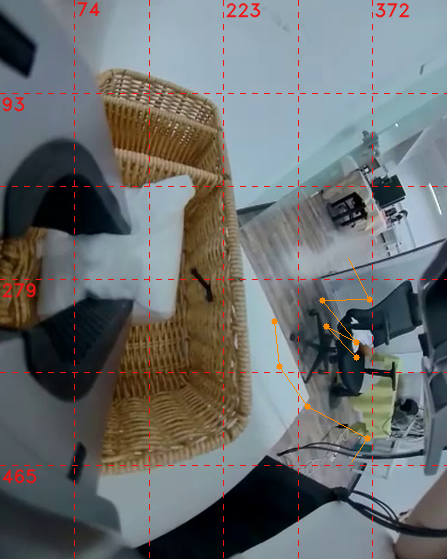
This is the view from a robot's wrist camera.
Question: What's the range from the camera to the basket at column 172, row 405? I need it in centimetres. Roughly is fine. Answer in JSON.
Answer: {"estimate_cm": 11}

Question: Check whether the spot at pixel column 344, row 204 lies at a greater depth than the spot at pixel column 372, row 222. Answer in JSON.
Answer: {"estimate": true}

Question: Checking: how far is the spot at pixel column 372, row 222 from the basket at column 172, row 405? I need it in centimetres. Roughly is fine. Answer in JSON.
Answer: {"estimate_cm": 268}

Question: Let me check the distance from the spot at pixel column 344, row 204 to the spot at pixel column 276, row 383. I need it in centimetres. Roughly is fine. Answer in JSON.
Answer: {"estimate_cm": 304}

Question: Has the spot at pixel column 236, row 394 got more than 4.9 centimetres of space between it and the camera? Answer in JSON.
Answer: {"estimate": true}

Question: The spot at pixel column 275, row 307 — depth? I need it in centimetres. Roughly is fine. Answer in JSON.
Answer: {"estimate_cm": 126}

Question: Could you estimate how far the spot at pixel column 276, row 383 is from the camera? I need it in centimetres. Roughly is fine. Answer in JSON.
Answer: {"estimate_cm": 21}

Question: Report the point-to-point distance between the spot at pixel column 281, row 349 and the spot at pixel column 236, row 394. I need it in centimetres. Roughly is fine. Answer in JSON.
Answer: {"estimate_cm": 15}

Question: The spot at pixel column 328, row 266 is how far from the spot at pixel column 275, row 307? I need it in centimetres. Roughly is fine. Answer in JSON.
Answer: {"estimate_cm": 107}

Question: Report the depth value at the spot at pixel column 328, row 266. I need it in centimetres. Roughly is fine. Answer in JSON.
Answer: {"estimate_cm": 183}

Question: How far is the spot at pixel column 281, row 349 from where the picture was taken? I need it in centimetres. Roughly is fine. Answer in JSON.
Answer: {"estimate_cm": 23}

